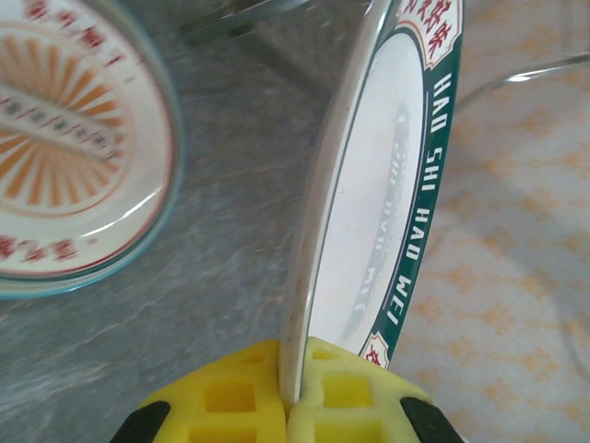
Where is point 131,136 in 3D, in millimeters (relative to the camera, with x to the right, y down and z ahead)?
(-117, -63, 265)

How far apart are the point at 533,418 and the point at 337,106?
814mm

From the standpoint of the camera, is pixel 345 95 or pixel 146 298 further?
pixel 146 298

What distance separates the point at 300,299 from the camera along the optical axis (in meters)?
0.066

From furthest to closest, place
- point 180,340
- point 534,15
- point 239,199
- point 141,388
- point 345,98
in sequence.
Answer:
point 534,15 → point 239,199 → point 180,340 → point 141,388 → point 345,98

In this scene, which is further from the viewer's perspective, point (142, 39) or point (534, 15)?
point (534, 15)

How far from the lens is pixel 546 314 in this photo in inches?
24.98

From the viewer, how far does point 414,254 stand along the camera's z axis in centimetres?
20.5

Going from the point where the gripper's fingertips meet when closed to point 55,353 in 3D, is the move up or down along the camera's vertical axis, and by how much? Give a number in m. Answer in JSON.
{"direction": "down", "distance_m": 0.052}

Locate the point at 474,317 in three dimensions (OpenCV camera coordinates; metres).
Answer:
(0.356, 0.185, 0.698)

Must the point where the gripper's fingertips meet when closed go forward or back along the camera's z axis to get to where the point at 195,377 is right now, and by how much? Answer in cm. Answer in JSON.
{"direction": "back", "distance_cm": 2.2}

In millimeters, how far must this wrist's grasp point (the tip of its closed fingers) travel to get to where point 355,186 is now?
79

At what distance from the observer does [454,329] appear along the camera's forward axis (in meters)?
0.718

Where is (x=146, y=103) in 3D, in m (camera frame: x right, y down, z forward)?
(-0.109, -0.089, 0.272)

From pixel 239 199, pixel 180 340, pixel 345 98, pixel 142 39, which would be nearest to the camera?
pixel 345 98

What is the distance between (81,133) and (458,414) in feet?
2.637

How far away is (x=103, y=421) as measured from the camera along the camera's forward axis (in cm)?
26.7

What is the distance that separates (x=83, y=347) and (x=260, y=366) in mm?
234

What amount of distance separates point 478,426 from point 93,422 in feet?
2.343

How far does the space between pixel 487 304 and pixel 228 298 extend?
54.1 cm

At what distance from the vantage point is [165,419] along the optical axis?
0.190ft

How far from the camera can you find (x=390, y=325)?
0.636ft

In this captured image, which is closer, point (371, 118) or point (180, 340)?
point (371, 118)

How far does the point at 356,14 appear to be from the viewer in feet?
1.835

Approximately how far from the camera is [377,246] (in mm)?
180

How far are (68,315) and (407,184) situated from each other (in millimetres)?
235

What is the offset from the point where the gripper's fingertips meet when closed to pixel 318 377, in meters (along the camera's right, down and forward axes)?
(0.004, -0.004, -0.023)
